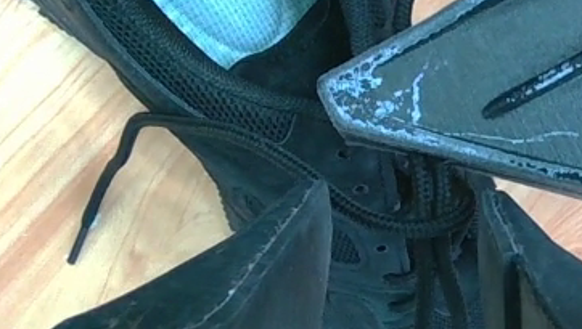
- Camera-to-surface at (507, 300) range?
1: 0.09 m 2: 0.18 m
- 1
- If you measured from the camera, would the surface at (343, 111) or the surface at (110, 84) be closer?
1: the surface at (343, 111) 2: the surface at (110, 84)
- 1
- need distance the surface at (343, 273) to the surface at (343, 111)
1: 0.06 m 2: 0.09 m
- 2
- How far away from the viewer does the surface at (343, 273) sit?
1: 0.47 m 2: 0.22 m
- 2
- What is the true 3D distance from the surface at (410, 307) to the surface at (90, 95)?
1: 0.07 m 2: 0.54 m 3: 0.14 m 4: 0.27 m
- 3
- Range to the surface at (549, 53)?
1: 0.13 m 2: 0.07 m
- 1
- How far is the surface at (110, 84) away from the surface at (507, 300)?
1: 0.21 m 2: 0.14 m
- 1
- What's the depth of the surface at (410, 307) in this frame?
1: 0.24 m 2: 0.11 m 3: 0.16 m
- 1
